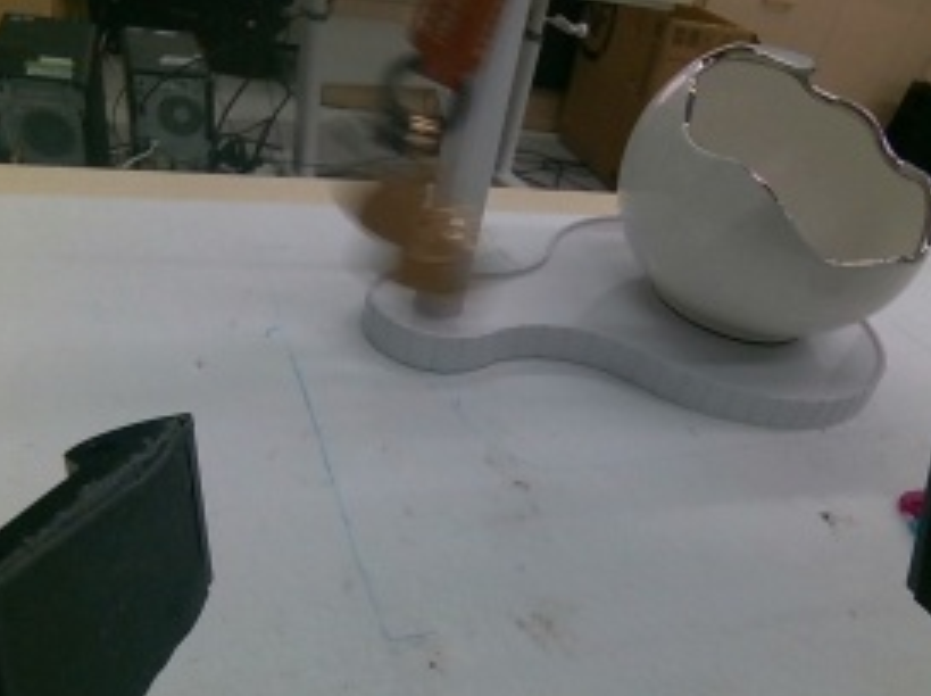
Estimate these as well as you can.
- width (the white bowl at (782,216)): 0.125 metres.
- the white bowl at (782,216) range from camera: 0.271 metres.
